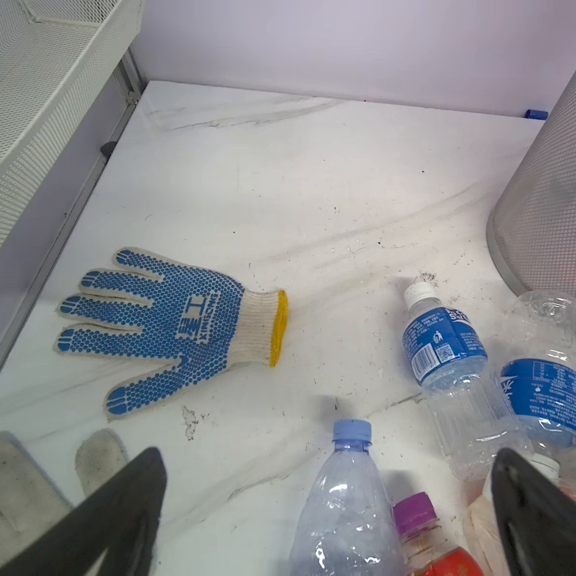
What's the horizontal direction, as seen in this image, that the blue-labelled bottle at column 475, row 423 should be moved to line up with the gripper?
(A) right (B) left
(B)
Would you say the lilac cap at column 414, row 512 or the blue-dotted glove at column 178, row 313 is farther from the gripper's fingertips?
(A) the lilac cap (B) the blue-dotted glove
(B)
is the blue-labelled bottle at column 475, row 423 down or up from the blue-dotted glove at column 178, row 313 in the photo? pick one
(A) down (B) up
(A)
After a forward step of 5 cm, would the gripper's fingertips sit short of the blue-labelled bottle at column 475, row 423?
(A) Yes (B) No
(A)
